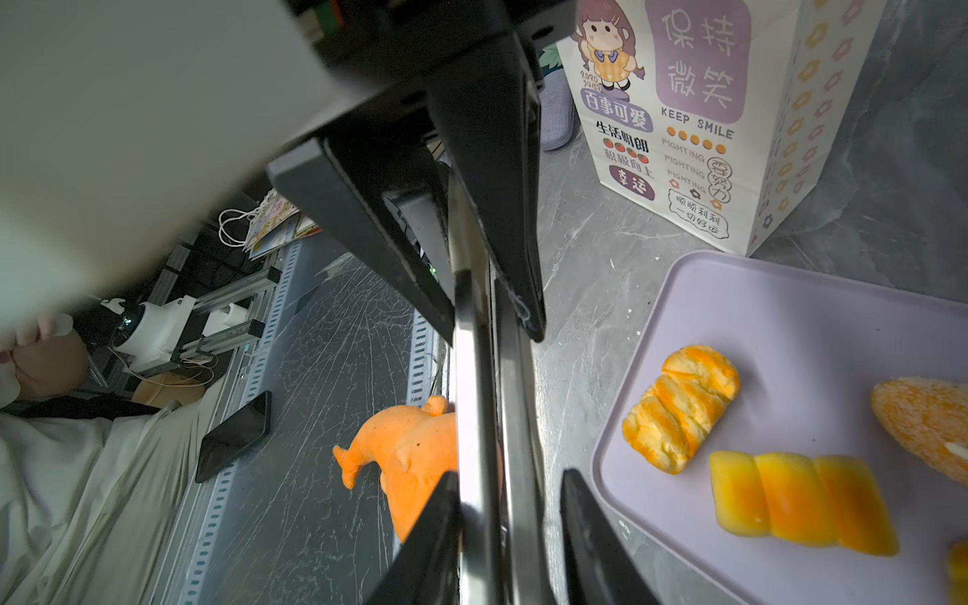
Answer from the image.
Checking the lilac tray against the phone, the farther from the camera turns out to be the phone.
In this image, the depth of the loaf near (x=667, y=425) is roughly 287 mm.
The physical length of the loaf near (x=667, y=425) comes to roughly 106 mm.
